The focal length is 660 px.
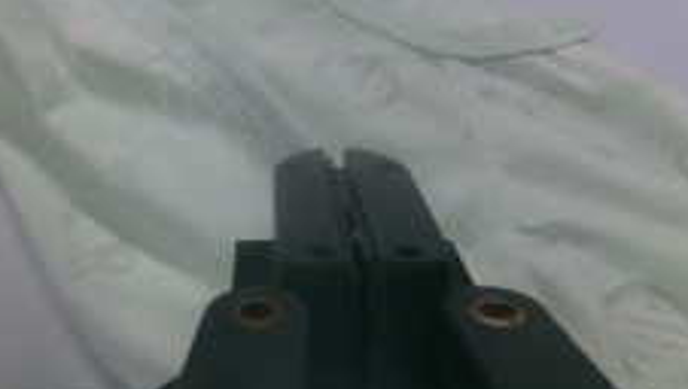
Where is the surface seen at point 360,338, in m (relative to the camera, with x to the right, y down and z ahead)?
(0.002, 0.018, 0.082)

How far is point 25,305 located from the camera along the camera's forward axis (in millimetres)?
151

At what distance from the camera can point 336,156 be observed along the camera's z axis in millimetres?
178

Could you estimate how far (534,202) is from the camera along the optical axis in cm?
17.5

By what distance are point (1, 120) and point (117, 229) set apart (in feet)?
0.16

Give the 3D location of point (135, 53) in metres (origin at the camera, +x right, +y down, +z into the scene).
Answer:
(-0.044, -0.030, 0.136)

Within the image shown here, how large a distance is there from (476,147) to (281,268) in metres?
0.12

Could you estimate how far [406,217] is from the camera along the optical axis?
0.09m

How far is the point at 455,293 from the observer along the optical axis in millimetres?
75

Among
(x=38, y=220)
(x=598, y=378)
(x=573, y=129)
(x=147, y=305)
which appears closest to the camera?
(x=598, y=378)

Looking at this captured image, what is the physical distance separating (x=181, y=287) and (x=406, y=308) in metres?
0.07

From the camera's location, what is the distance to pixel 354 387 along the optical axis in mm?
83

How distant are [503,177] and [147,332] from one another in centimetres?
9.9

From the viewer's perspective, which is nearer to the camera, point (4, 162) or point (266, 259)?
point (266, 259)

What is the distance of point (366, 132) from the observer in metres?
0.18

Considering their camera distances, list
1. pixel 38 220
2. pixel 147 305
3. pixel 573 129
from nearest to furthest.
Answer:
pixel 147 305 → pixel 38 220 → pixel 573 129

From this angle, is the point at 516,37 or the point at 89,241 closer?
the point at 89,241

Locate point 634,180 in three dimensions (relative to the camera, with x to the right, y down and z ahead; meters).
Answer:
(0.075, -0.004, 0.181)

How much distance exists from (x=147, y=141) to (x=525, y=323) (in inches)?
3.54

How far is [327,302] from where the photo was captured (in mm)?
78

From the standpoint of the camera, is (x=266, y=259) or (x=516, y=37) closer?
(x=266, y=259)

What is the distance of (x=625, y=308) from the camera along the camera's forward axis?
16.0cm
